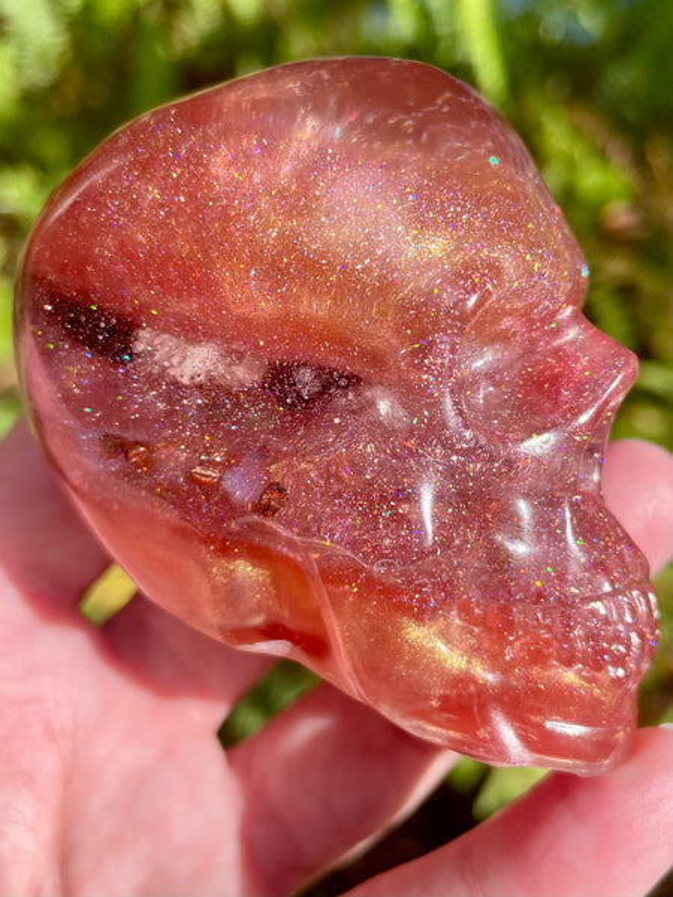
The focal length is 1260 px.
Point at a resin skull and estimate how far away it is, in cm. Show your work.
Pixel: (352, 399)
Endpoints: (148, 118), (603, 764)
Span in the image = √((603 − 148)² + (764 − 118)²) = 790 px
Actual span ≈ 8.7 cm
Depth = focal length × actual span ÷ span in the image = 1260 × 8.7 ÷ 790 = 13.9 cm
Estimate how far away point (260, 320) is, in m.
0.137
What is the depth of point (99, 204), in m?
0.136
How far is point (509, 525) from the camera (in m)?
0.140
